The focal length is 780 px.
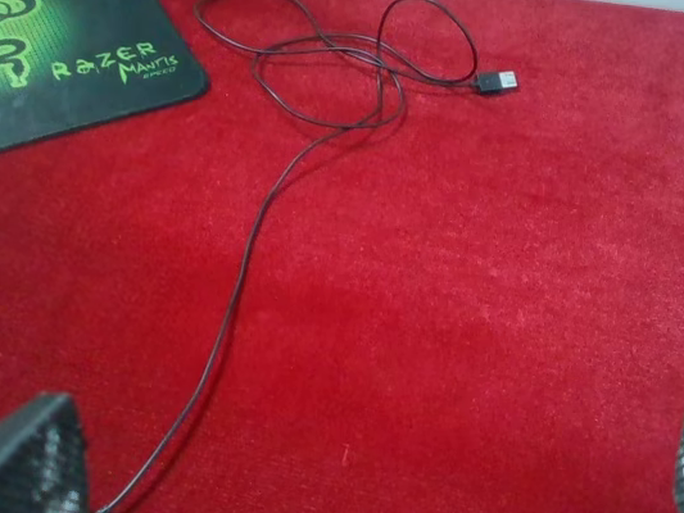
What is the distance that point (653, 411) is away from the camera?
0.408 metres

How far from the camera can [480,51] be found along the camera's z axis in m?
0.590

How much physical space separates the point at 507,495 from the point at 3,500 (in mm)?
314

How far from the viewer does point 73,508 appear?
119mm

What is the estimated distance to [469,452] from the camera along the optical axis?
1.278 ft

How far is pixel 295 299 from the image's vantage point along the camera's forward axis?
1.445 ft

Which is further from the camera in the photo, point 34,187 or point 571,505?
point 34,187

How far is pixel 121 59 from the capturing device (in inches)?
21.82

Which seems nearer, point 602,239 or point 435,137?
point 602,239

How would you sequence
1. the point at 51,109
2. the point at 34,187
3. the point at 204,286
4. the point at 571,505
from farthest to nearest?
the point at 51,109, the point at 34,187, the point at 204,286, the point at 571,505

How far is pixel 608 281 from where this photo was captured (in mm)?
460

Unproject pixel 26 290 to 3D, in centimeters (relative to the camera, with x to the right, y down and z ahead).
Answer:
(-17.2, 1.8, 43.4)

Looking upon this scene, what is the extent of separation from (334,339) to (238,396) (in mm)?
60

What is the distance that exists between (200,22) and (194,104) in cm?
9.2

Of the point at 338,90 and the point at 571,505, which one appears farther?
the point at 338,90

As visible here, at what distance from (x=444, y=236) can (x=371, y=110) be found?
119 millimetres

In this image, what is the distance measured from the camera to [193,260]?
45.3 cm

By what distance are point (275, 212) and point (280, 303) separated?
6.8cm

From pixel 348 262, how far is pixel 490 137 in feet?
0.486

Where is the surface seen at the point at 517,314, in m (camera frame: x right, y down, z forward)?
(0.100, 0.033, 0.441)

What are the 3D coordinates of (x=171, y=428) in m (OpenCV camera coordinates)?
(-0.084, 0.085, 0.388)

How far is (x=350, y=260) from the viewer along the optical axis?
1.507 feet

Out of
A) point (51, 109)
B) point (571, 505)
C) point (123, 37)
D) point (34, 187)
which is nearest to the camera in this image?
point (571, 505)
